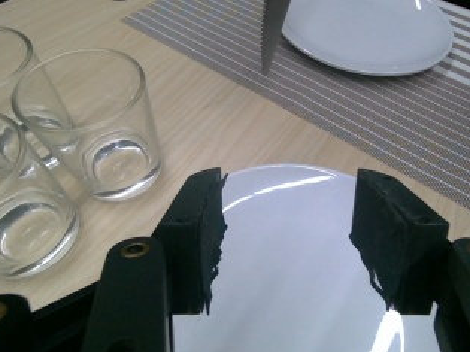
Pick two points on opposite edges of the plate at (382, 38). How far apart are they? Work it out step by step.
Physical size ≈ 18.4 cm
Edge pixels: (287, 38), (452, 38)
Size in the image = 452 − 287 = 165 px
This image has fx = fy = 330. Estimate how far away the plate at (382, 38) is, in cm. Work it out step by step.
Depth = focal length × physical size / size in the image = 330 × 18.4 / 165 = 36.8 cm
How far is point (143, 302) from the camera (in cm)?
5.7
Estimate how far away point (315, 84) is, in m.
0.327
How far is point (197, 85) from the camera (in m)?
0.318
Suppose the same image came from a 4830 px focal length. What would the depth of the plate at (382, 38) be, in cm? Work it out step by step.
Depth = focal length × physical size / size in the image = 4830 × 18.4 / 165 = 538.6 cm
